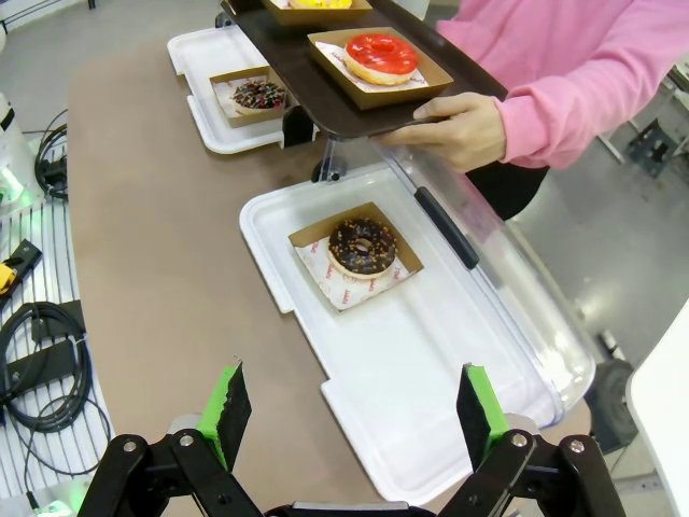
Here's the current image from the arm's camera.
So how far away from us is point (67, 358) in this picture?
Approximately 522 mm
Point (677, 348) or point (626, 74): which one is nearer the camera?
Point (626, 74)
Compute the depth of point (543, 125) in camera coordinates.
Approximately 374 mm
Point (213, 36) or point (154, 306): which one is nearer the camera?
Point (154, 306)
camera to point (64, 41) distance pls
Approximately 2056 mm
